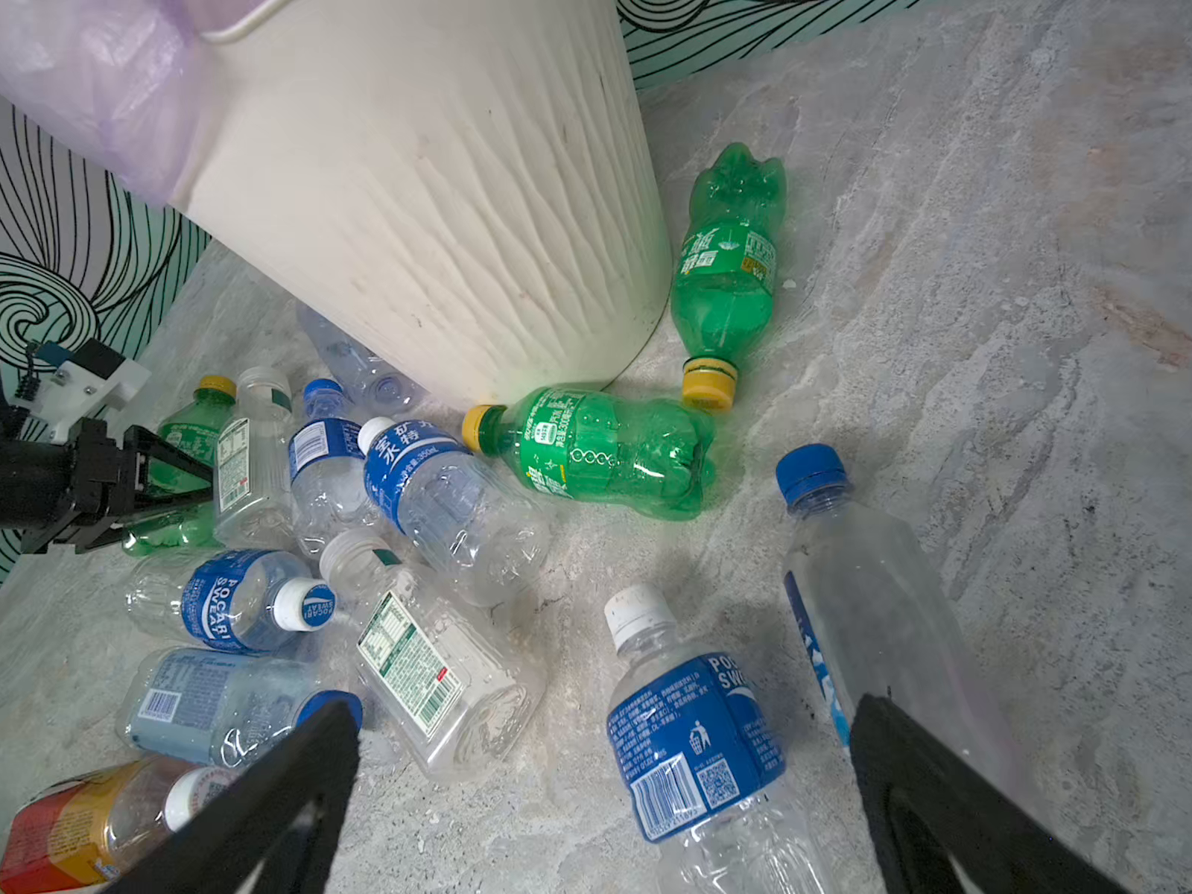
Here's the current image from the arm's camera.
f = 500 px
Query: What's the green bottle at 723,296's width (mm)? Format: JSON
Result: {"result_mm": 55}
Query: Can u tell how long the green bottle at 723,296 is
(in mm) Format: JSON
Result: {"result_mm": 171}
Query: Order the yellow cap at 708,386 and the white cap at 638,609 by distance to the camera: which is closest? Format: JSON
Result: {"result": "white cap"}
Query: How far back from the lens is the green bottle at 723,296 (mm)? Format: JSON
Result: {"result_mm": 286}
